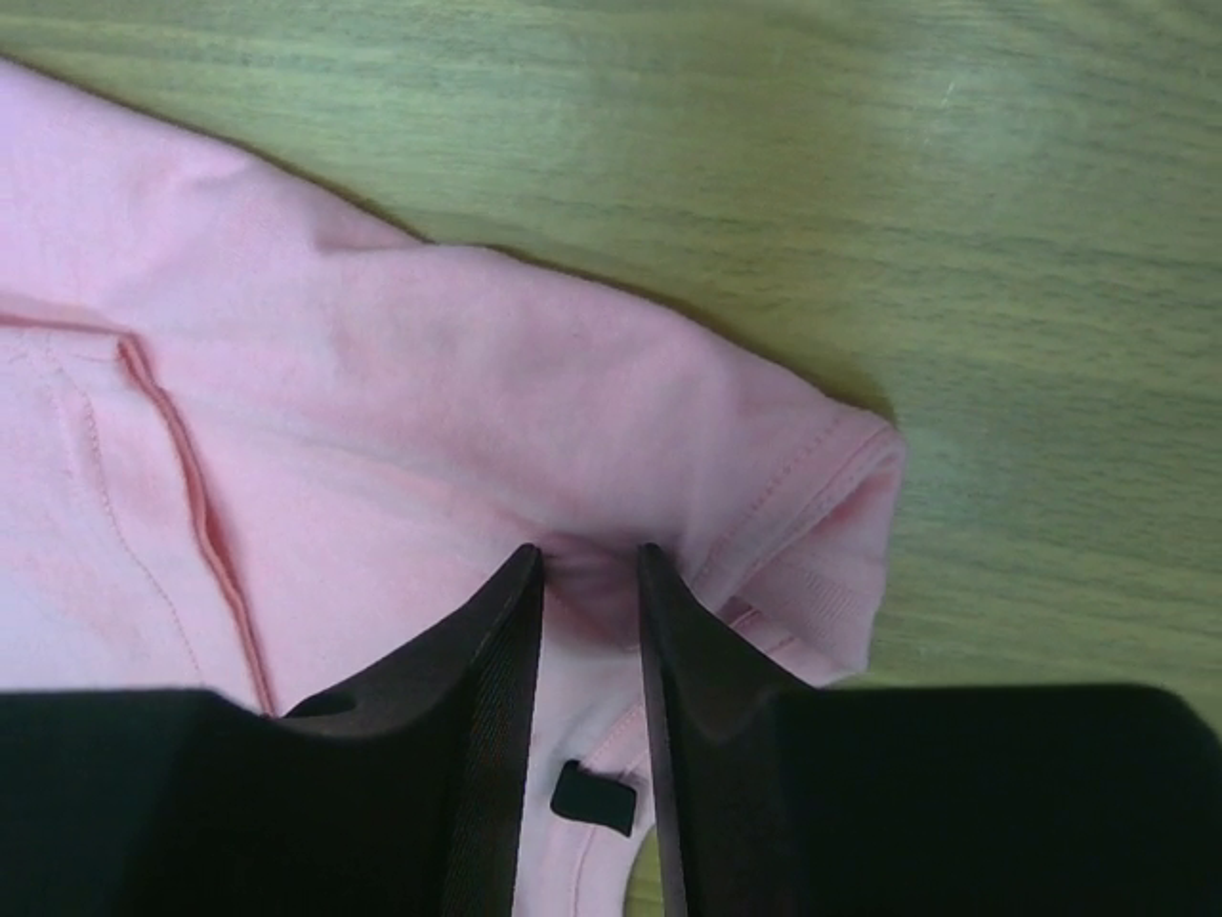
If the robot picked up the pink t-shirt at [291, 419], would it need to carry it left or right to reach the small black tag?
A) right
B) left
A) right

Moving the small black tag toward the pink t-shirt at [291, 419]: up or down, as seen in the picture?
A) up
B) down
A) up

